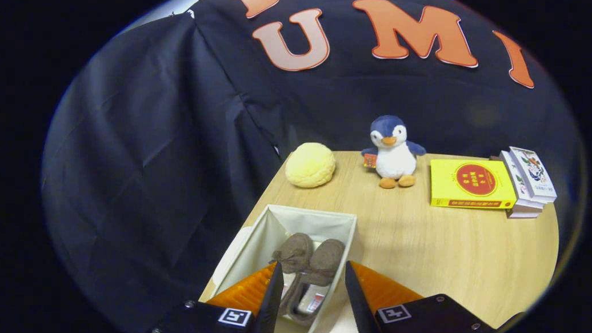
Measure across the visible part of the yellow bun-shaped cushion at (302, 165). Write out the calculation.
Physical size ≈ 16.1 cm
Edge pixels: (284, 167), (335, 163)
Apparent size = √((335 − 284)² + (167 − 163)²) = 51 px
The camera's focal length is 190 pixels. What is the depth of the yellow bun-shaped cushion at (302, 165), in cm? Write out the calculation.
Distance from the camera = focal length × physical size ÷ apparent size = 190 × 16.1 ÷ 51 = 60.0 cm
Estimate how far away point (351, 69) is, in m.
0.53
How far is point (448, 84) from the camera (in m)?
0.40
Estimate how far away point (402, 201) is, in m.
0.49
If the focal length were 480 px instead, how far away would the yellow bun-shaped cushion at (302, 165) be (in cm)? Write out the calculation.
Distance from the camera = focal length × physical size ÷ apparent size = 480 × 16.1 ÷ 51 = 151.5 cm
